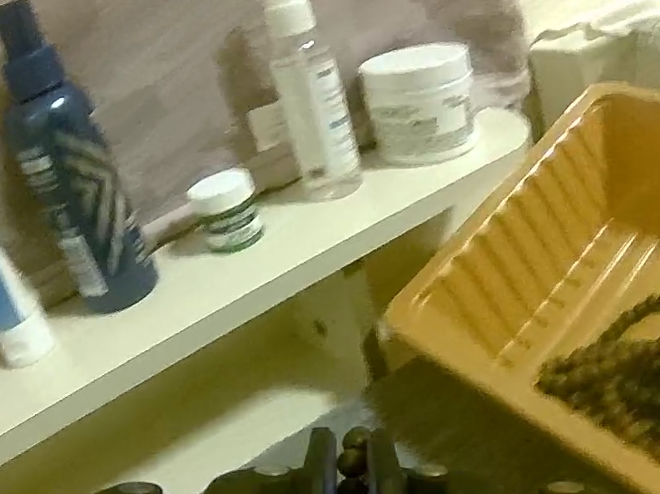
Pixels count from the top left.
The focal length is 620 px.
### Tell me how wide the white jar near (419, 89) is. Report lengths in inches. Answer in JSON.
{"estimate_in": 2.2}

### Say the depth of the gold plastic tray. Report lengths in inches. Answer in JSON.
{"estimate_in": 13.5}

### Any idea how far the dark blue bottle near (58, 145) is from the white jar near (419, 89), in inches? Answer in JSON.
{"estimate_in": 7.2}

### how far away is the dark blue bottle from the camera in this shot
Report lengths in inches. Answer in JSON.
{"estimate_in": 9.3}

